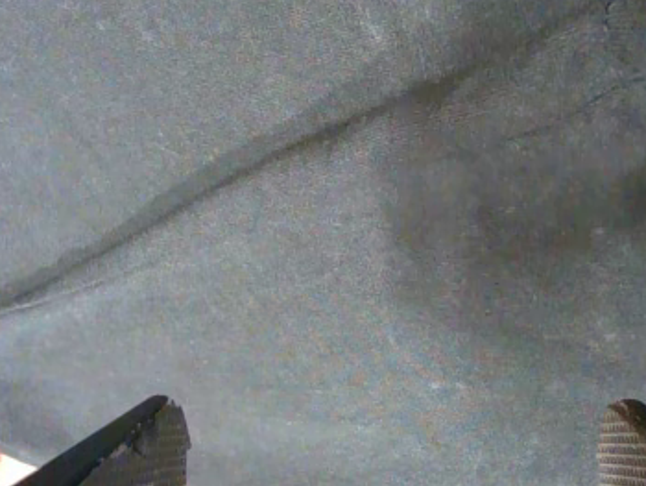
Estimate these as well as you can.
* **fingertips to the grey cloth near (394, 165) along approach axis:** 5.4 cm
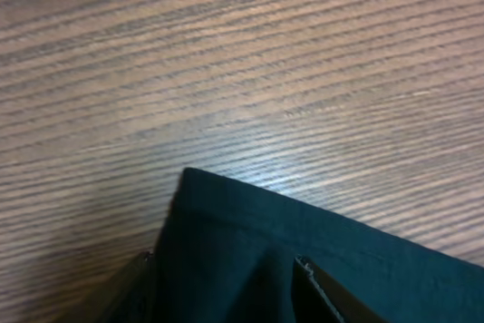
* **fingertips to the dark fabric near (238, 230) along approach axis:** 2.6 cm
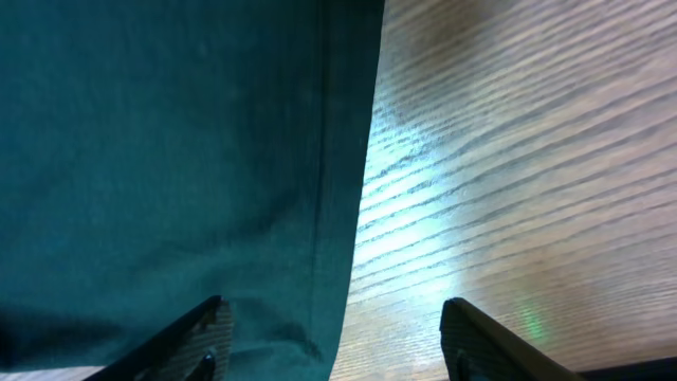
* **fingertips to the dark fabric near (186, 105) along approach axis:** 5.1 cm
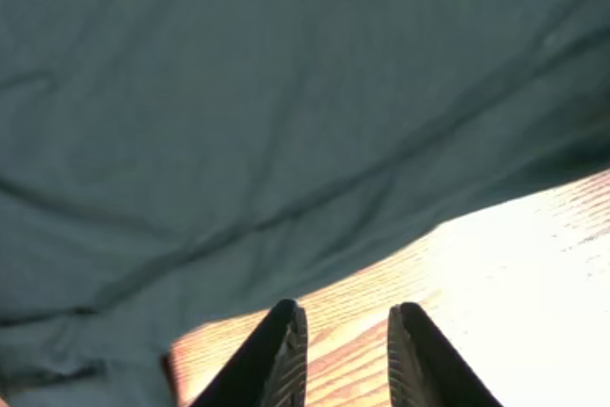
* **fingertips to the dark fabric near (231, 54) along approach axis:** 23.0 cm
